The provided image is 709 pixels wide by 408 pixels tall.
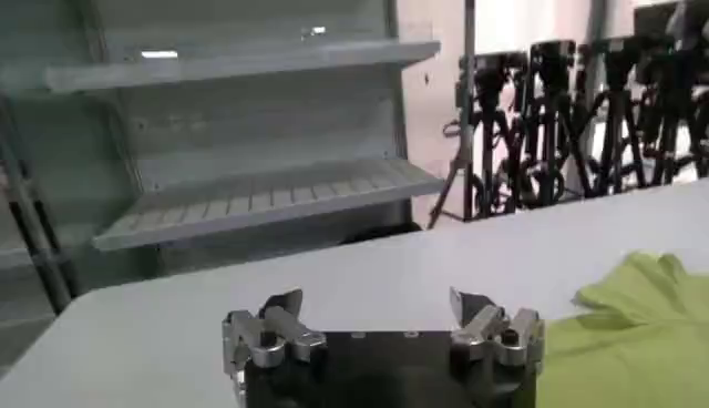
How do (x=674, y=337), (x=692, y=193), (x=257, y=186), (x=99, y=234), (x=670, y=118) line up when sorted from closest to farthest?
1. (x=674, y=337)
2. (x=692, y=193)
3. (x=99, y=234)
4. (x=257, y=186)
5. (x=670, y=118)

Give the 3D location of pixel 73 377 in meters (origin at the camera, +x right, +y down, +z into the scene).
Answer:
(-0.266, 0.159, 0.341)

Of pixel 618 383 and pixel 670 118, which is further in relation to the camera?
pixel 670 118

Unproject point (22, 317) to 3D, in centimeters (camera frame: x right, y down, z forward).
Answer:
(-105.3, 34.4, 114.9)

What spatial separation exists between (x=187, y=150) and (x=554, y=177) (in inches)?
48.91

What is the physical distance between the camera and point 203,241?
1.233 metres

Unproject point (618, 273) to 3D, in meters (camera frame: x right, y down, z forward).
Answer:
(0.302, 0.074, 0.416)

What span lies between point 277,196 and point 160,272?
0.541 m

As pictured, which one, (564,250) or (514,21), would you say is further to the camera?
(514,21)

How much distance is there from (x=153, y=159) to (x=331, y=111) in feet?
1.960

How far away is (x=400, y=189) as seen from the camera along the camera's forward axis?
1009 mm

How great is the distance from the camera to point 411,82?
4.312ft

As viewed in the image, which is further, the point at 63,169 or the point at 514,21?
the point at 514,21

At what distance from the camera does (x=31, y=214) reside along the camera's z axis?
0.712m

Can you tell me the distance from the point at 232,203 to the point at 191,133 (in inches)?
12.93

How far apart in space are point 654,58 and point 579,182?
509 millimetres

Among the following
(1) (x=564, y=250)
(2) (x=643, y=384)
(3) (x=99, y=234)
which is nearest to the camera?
(2) (x=643, y=384)

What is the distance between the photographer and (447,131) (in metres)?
1.353

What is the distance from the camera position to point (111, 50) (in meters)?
1.068

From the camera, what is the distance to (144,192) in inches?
46.12

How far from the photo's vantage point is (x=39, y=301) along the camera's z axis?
3.768ft

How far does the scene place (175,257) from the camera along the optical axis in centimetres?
122.5

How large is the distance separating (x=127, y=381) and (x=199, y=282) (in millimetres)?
173
